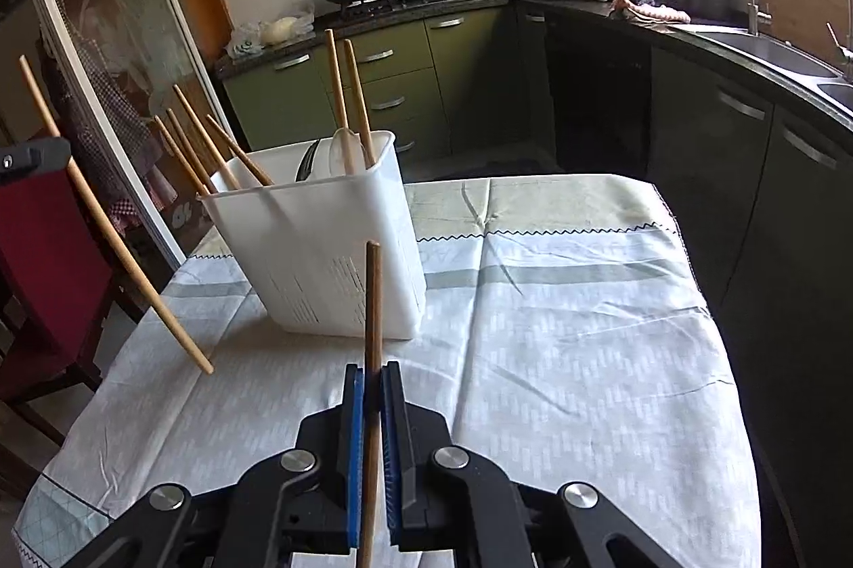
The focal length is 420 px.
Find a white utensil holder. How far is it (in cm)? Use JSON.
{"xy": [298, 237], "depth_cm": 28.0}
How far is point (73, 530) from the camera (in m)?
0.258
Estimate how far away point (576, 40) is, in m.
1.022
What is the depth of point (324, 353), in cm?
35.0
